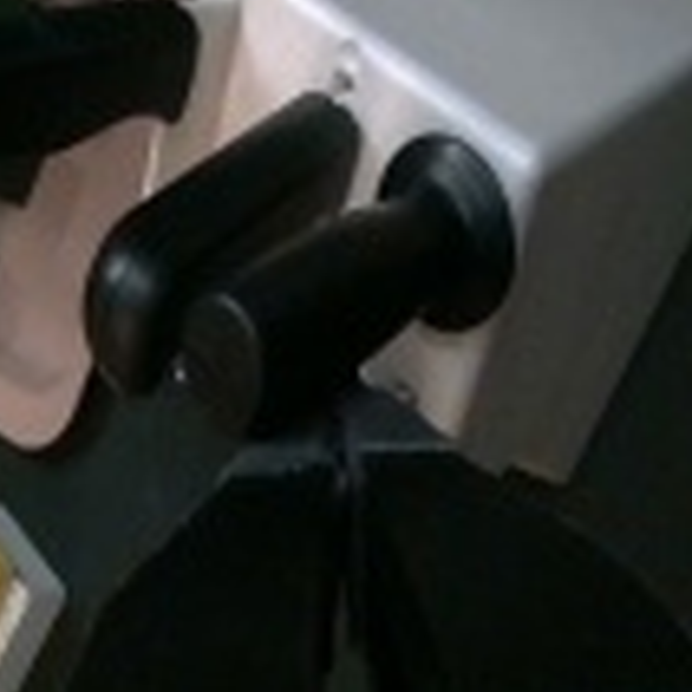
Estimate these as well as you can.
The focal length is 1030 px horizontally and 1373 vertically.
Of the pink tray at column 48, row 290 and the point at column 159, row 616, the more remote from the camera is the pink tray at column 48, row 290.
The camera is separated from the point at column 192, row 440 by 33 centimetres.
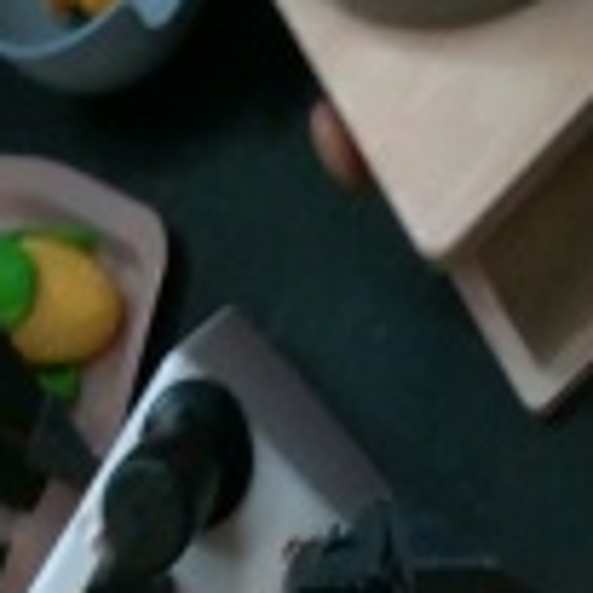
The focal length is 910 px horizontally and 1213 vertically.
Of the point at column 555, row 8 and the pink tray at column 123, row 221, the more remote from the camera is the pink tray at column 123, row 221.
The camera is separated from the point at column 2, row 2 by 41 centimetres.
